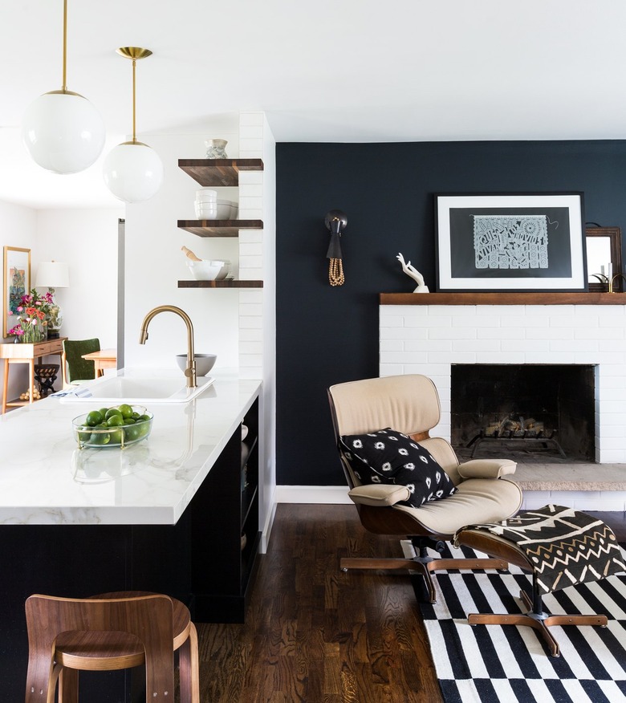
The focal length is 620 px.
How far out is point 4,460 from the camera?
1.67 meters

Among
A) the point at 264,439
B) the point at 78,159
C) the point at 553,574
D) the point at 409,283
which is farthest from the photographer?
the point at 409,283

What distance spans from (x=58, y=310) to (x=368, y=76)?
5615 millimetres

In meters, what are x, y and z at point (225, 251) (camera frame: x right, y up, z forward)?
(-0.54, 0.61, 3.77)

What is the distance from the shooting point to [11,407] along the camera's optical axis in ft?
22.7

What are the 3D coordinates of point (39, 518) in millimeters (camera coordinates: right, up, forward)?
(-577, -351, 1301)

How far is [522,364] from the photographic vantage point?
4.07 meters

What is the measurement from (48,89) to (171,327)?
142 cm

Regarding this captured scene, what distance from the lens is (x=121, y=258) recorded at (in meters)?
3.97

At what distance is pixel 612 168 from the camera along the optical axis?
4055 millimetres

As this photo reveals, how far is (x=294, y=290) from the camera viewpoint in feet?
13.6

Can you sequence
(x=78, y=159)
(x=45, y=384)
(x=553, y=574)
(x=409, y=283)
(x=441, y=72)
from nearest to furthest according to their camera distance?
(x=78, y=159) < (x=553, y=574) < (x=441, y=72) < (x=409, y=283) < (x=45, y=384)

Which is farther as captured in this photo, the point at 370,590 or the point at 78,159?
the point at 370,590

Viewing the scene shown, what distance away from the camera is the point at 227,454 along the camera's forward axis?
8.54 feet

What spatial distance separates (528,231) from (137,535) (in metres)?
3.20

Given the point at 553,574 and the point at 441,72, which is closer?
the point at 553,574

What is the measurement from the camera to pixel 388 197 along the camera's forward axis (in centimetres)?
414

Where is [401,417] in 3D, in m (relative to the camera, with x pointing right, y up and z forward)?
(0.48, -0.36, 3.32)

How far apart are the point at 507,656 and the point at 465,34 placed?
241 centimetres

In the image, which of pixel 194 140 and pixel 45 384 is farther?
pixel 45 384

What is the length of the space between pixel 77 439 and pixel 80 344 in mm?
5104

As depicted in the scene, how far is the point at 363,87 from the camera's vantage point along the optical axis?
3.04 m

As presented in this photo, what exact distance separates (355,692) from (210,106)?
2.85 metres
